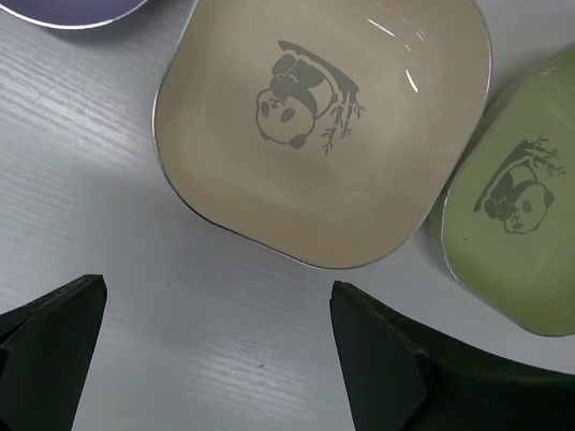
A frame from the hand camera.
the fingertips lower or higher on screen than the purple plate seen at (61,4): lower
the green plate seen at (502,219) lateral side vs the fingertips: right
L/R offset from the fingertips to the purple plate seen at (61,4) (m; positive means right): -0.07
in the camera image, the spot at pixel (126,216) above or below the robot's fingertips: above
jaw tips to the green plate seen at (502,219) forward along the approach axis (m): 0.09
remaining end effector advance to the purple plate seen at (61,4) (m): 0.11
